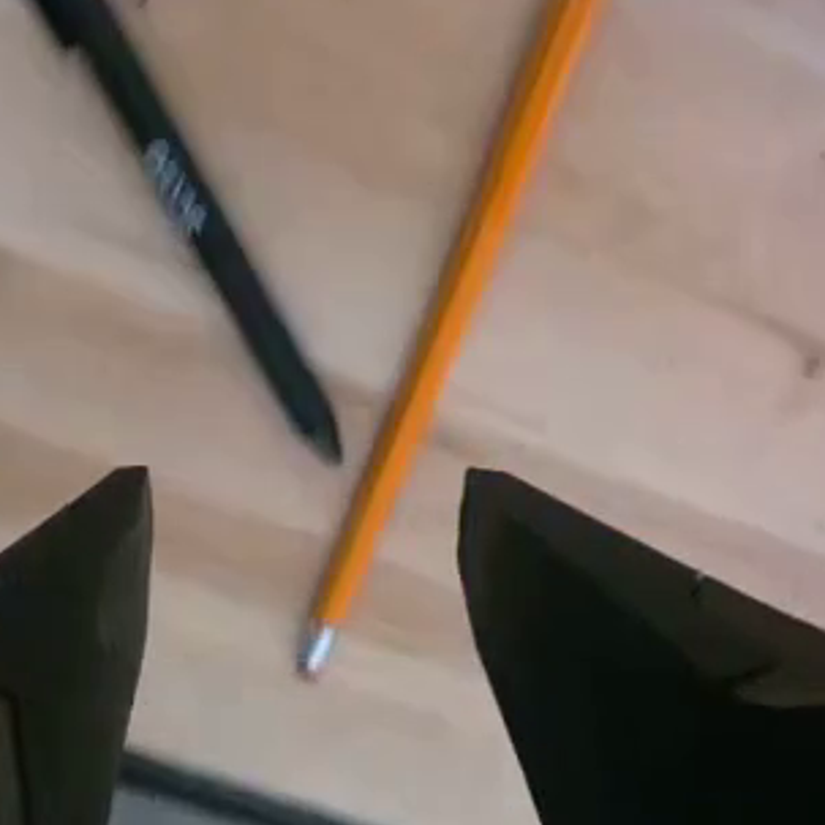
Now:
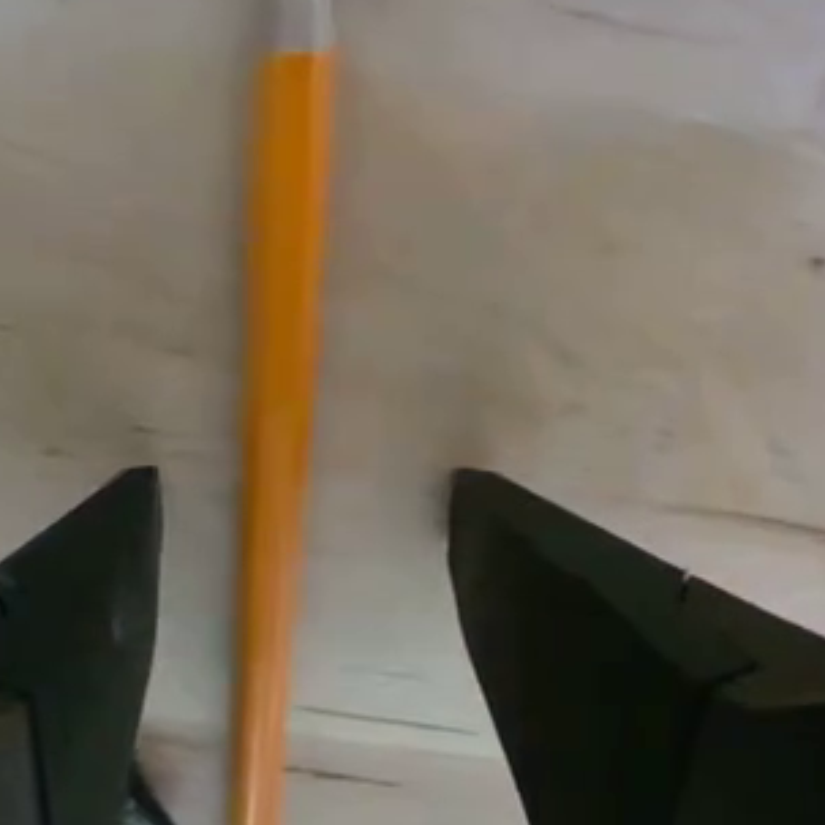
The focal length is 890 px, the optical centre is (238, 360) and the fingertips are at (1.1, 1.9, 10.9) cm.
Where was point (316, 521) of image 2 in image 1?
[504, 262]
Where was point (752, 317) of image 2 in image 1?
[781, 182]
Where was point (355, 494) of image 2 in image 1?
[539, 248]
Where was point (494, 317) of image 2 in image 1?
[637, 151]
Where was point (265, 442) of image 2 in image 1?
[490, 212]
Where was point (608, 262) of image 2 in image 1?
[712, 128]
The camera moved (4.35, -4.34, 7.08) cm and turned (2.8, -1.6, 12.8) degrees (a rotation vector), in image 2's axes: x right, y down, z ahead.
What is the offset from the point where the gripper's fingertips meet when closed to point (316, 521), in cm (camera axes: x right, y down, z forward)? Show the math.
Match in image 1: (504, 262)
Lens distortion: small
With the camera's turn undone = (504, 262) rotated by (-2.8, 1.6, -12.8) degrees = (506, 246)
Parallax in y = 246 - 521 = -275 px
Pixels from centre = 246 - 360 = -114 px
Depth = (focal length × move down - pixels from centre × move ahead) / parallax = (890 × (-4.34) - (-114) × 7.08) / (-275) = (-3862.6 - (-807.12)) / (-275) = -3055.48 / (-275) = 11.1 cm
Right of the camera = (x - centre x) × depth / focal length = (316 - 238) × 11.1 / 890 = 1.0 cm
Down from the camera = (y - centre y) × depth / focal length = (521 - 360) × 11.1 / 890 = 2.0 cm
From the fingertips = (right, down, depth) - fingertips = (1.0, 2.0, 11.1) - (1.1, 1.9, 10.9) = (-0.1, 0.1, 0.2) cm
Between the fingers? yes
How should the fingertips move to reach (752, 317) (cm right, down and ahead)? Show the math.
Match in image 1: (781, 182)
Lens distortion: small
With the camera's turn undone = (781, 182) rotated by (-2.8, 1.6, -12.8) degrees = (760, 105)
Parallax in y = 105 - 317 = -212 px
Pixels from centre = 105 - 360 = -255 px
Depth = (focal length × move down - pixels from centre × move ahead) / parallax = (890 × (-4.34) - (-255) × 7.08) / (-212) = (-3862.6 - (-1805.4)) / (-212) = -2057.2 / (-212) = 9.7 cm
Right of the camera = (x - centre x) × depth / focal length = (752 - 238) × 9.7 / 890 = 5.6 cm
Down from the camera = (y - centre y) × depth / focal length = (317 - 360) × 9.7 / 890 = -0.5 cm
From the fingertips = (right, down, depth) - fingertips = (5.6, -0.5, 9.7) - (1.1, 1.9, 10.9) = (4.5, -2.4, -1.2) cm
Between the fingers? no
